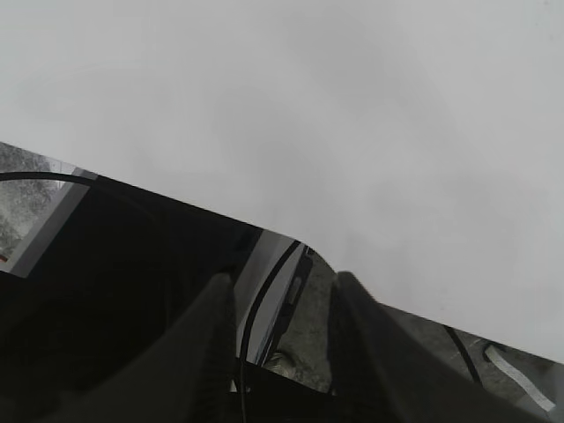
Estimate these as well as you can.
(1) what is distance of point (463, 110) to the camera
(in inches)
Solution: Roughly 9.4in.
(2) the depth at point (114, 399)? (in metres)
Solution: Roughly 0.065m.
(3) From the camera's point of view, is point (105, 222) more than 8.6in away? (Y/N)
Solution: Y.
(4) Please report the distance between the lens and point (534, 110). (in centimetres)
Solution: Roughly 23.5cm.
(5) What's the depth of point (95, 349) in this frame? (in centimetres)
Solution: Roughly 41.0cm.
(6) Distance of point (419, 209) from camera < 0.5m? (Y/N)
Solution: Y.
